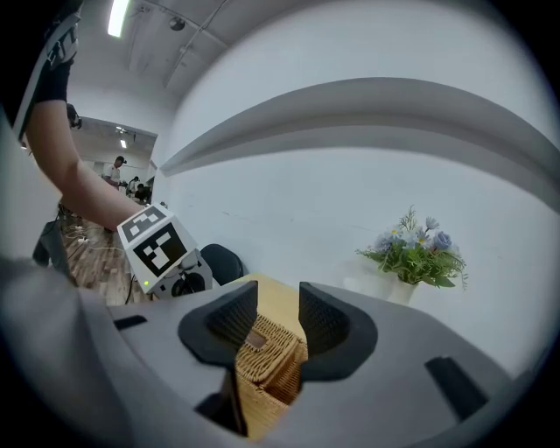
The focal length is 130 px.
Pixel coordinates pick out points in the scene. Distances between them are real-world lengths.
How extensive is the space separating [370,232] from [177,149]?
1.71 meters

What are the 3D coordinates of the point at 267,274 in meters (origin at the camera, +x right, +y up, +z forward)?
(-0.059, -0.255, 0.593)

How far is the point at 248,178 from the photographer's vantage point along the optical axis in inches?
26.34

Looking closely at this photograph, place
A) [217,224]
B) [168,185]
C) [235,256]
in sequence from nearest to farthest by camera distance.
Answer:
[235,256] → [217,224] → [168,185]

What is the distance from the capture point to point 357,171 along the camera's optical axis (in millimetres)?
392

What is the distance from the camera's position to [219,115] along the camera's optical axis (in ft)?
1.99

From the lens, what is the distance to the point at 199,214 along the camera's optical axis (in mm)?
981

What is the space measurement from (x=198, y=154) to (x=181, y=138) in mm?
289

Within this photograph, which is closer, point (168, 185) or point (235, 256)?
point (235, 256)

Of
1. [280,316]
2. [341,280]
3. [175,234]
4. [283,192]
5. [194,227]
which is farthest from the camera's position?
[194,227]

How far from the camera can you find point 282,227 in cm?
55.2

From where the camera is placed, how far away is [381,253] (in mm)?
248

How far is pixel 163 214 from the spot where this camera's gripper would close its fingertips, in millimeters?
142

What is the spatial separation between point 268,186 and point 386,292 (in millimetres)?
618

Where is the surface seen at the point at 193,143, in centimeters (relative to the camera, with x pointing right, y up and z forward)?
(-68.4, 60.7, 85.7)

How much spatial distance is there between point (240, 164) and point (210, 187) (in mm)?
347

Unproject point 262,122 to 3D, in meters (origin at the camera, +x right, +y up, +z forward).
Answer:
(-0.084, 0.482, 0.566)

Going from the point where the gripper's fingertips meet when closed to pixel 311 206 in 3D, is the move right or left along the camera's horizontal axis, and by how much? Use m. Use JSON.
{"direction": "right", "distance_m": 0.126}

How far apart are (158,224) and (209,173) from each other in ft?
3.19

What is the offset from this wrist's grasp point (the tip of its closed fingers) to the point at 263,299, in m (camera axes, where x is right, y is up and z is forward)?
(-0.050, -0.229, 0.318)

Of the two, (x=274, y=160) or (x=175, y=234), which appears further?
(x=274, y=160)

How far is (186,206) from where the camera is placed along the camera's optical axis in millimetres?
1170

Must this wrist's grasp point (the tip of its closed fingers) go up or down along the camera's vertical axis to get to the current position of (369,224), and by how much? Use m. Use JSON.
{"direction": "up", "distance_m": 0.039}

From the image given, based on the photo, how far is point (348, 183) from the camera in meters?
0.41

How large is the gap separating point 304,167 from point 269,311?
1.738ft

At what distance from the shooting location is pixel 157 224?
11.1 cm

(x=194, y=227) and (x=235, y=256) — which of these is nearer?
(x=235, y=256)
